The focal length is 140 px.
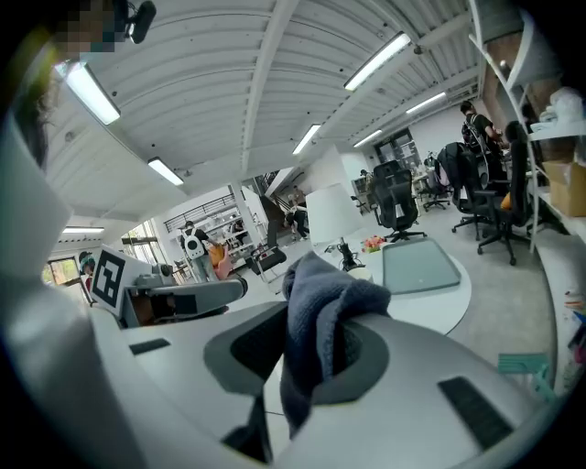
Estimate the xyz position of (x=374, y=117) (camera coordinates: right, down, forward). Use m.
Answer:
(2.212, -3.293, 2.953)

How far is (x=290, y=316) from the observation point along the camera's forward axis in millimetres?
87

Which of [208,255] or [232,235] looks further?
[232,235]

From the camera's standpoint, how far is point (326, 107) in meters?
2.285

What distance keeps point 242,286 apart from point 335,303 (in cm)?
11.0

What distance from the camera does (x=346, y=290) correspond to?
0.246 ft

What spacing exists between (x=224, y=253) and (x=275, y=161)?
307.9 cm

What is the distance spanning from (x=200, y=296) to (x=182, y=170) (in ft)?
11.580

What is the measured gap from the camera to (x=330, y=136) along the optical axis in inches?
139.88

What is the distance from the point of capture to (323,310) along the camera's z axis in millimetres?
78

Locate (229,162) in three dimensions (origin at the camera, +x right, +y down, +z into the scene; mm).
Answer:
(-1677, -1739, 2998)

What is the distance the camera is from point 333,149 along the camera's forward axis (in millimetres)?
4267

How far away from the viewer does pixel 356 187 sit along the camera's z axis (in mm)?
4453

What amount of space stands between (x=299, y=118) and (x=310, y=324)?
3465mm

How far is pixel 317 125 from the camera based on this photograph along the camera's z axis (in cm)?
234.4

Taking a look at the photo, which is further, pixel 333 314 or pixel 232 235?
pixel 232 235

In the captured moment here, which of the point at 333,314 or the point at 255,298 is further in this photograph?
the point at 255,298

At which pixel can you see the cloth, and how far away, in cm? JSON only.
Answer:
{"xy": [323, 307], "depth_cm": 7.8}
